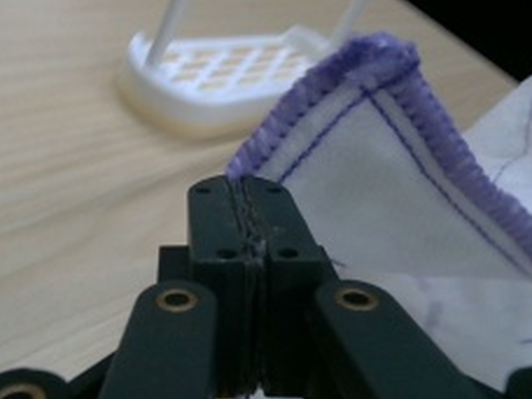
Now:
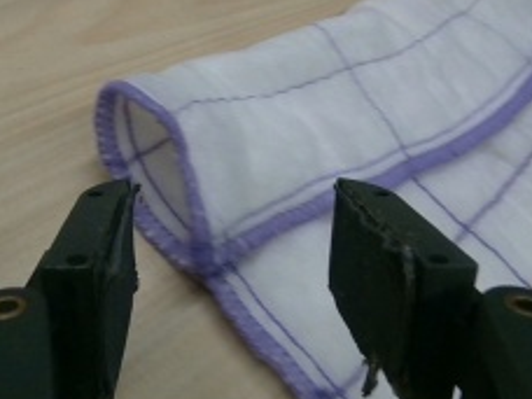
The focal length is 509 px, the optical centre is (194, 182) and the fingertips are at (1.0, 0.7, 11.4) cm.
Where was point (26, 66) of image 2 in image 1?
[87, 280]
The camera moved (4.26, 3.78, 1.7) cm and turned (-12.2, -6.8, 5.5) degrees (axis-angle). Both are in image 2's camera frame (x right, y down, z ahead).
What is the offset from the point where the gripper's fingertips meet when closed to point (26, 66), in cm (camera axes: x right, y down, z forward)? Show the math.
In image 1: (87, 280)
Lens distortion: small
Without the rotation = (87, 280) rotated by (12.2, 6.8, -5.5) degrees = (155, 176)
Parallax in x = 155 - 26 = 129 px
Pixels from centre = 155 - 194 = -39 px
Depth = (focal length · move right - pixels from centre · move ahead) / parallax = (509 · 4.26 - (-39) · 1.7) / 129 = (2168.34 - (-66.3)) / 129 = 2234.64 / 129 = 17.3 cm
Right of the camera = (x - centre x) · depth / focal length = (26 - 194) · 17.3 / 509 = -5.7 cm
Down from the camera = (y - centre y) · depth / focal length = (66 - 182) · 17.3 / 509 = -3.9 cm
From the fingertips = (right, down, depth) - fingertips = (-5.7, -3.9, 17.3) - (1.0, 0.7, 11.4) = (-6.7, -4.6, 5.9) cm
Between the fingers? no
